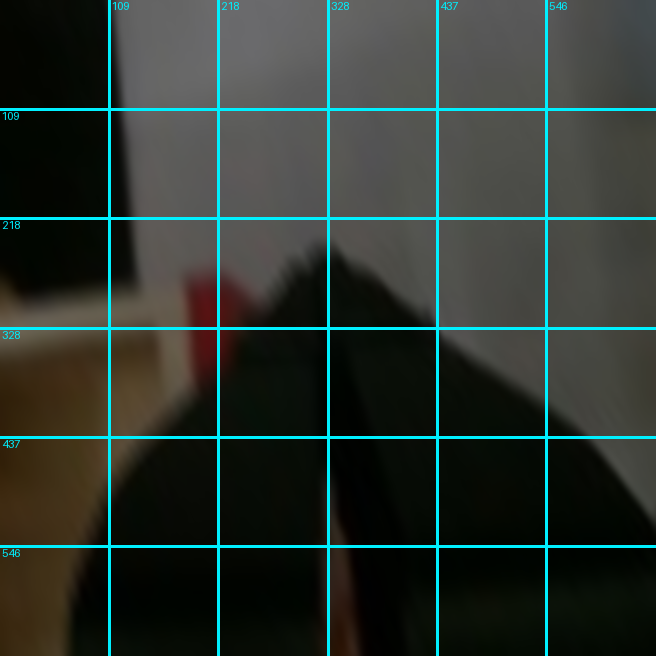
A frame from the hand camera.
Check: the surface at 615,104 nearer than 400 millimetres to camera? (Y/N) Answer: Y.
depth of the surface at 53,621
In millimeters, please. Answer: 235 millimetres.
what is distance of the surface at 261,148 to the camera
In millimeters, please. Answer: 236 millimetres.
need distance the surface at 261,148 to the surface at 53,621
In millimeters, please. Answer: 98 millimetres.
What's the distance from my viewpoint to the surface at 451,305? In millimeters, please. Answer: 228 millimetres.
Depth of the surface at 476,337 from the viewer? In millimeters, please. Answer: 227 millimetres.
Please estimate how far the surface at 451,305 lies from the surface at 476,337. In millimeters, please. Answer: 8 millimetres.
